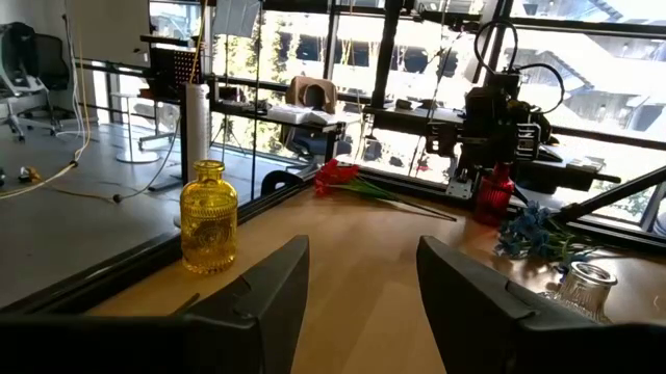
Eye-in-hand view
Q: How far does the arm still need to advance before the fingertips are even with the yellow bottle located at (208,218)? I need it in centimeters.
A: ~23.9 centimeters
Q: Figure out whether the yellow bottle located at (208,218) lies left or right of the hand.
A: left
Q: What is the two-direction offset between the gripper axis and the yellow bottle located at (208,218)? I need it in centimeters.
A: 15.1 centimeters to the left; 9.9 centimeters down
